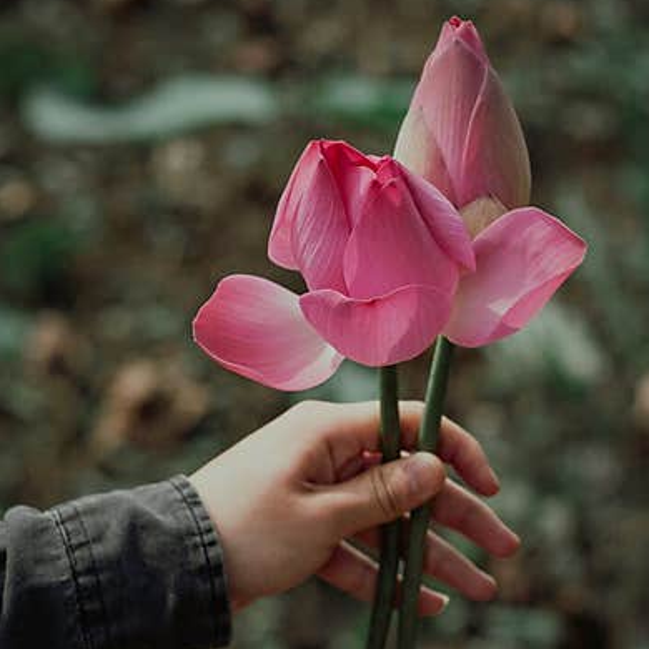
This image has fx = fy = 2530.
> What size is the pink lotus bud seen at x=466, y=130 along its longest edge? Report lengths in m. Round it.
0.1 m
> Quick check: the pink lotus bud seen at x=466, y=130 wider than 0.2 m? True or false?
false
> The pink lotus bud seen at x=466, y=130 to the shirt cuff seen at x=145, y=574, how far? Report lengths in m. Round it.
0.3 m
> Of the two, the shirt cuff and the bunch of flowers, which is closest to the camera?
the bunch of flowers
